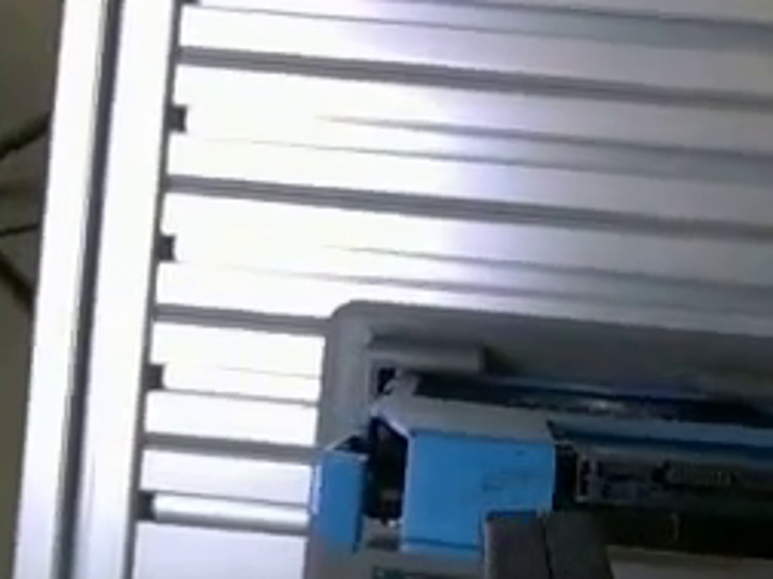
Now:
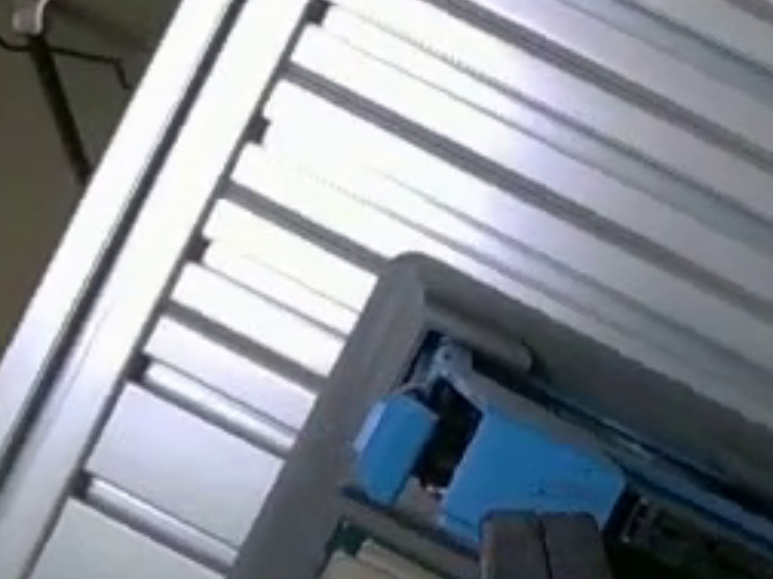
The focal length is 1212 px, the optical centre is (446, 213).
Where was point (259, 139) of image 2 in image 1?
[169, 256]
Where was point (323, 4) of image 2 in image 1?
[178, 110]
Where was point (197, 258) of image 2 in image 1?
[157, 385]
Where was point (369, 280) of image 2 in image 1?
[318, 343]
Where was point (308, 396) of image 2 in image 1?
[305, 470]
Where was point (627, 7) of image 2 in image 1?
[459, 4]
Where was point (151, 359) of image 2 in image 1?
[152, 493]
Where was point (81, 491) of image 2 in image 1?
out of view
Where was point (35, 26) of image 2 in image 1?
out of view
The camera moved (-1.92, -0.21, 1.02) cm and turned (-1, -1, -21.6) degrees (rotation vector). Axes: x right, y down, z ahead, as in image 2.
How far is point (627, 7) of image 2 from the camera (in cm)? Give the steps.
Match in image 1: (459, 4)
Lens distortion: small
With the camera's turn undone = (459, 4) rotated by (1, 1, 21.6) degrees = (560, 6)
Parallax in x = 560 - 627 = -67 px
Pixels from centre = 560 - 446 = 114 px
Depth = (focal length * move right - pixels from centre * move ahead) / parallax = (1212 * (-1.92) - 114 * 1.02) / (-67) = (-2327.04 - 116.28) / (-67) = -2443.32 / (-67) = 36.5 cm
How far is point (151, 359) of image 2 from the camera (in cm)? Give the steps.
Match in image 1: (152, 493)
Lens distortion: small
With the camera's turn undone = (152, 493) rotated by (1, 1, 21.6) degrees = (97, 347)
Parallax in x = 97 - 151 = -54 px
Pixels from centre = 97 - 446 = -349 px
Depth = (focal length * move right - pixels from centre * move ahead) / parallax = (1212 * (-1.92) - (-349) * 1.02) / (-54) = (-2327.04 - (-355.98)) / (-54) = -1971.06 / (-54) = 36.5 cm
